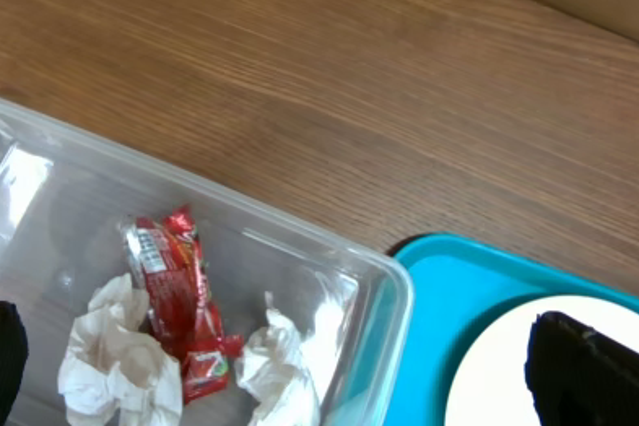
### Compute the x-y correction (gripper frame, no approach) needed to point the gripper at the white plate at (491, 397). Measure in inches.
right: 5.8, down: 9.7

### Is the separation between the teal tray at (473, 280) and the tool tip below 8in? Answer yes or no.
No

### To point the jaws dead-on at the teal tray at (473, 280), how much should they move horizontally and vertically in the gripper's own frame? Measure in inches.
right: 5.7, down: 7.5

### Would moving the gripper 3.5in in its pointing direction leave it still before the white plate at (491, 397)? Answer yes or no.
Yes

